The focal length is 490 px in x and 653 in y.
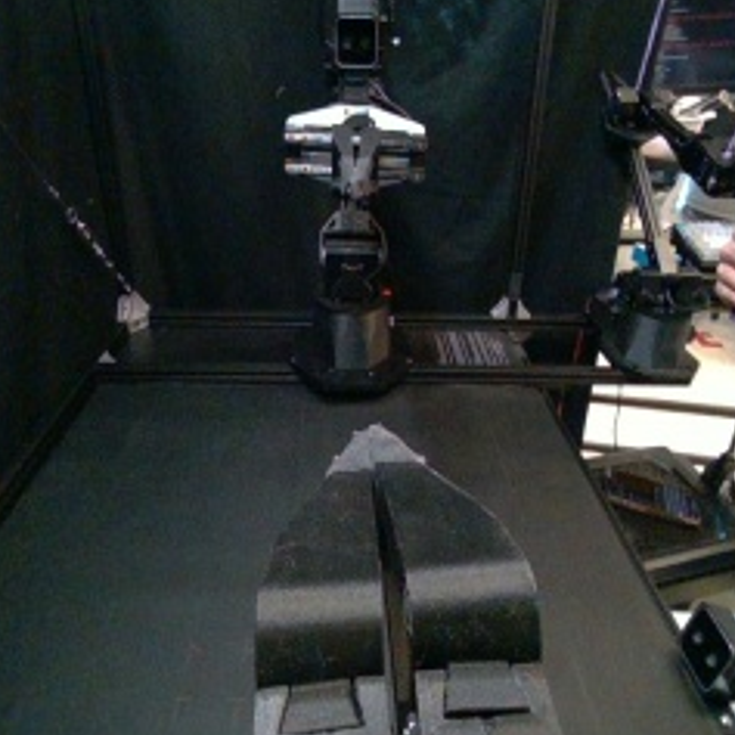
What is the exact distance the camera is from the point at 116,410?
711 millimetres

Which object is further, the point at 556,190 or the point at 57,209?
the point at 556,190

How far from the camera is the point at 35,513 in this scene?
21.92 inches

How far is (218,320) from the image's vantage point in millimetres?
925

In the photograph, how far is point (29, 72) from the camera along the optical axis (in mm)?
636

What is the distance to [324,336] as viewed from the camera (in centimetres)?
80.1

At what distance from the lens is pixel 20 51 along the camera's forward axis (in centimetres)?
61.8

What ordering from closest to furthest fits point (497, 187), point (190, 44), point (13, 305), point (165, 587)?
point (165, 587) → point (13, 305) → point (190, 44) → point (497, 187)

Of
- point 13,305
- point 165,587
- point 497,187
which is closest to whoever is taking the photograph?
point 165,587

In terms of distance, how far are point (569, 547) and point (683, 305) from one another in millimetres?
481

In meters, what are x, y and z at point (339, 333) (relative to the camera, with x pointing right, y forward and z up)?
(-0.045, 0.775, 0.040)

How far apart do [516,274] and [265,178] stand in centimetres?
50.7

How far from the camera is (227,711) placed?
40.9cm

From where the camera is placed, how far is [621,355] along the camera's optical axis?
2.892 feet

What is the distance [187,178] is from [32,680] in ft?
2.102

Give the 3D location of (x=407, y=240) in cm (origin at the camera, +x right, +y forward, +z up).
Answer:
(7.8, 95.2, 18.5)

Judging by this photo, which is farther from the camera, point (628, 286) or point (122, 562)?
point (628, 286)

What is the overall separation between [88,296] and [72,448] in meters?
0.212

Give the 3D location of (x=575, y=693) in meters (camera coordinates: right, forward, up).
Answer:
(0.190, 0.441, -0.223)

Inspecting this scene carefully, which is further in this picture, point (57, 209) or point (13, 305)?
point (57, 209)

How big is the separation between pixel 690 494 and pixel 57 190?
45.65 inches

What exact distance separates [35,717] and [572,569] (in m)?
0.535

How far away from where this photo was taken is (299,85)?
0.828 meters
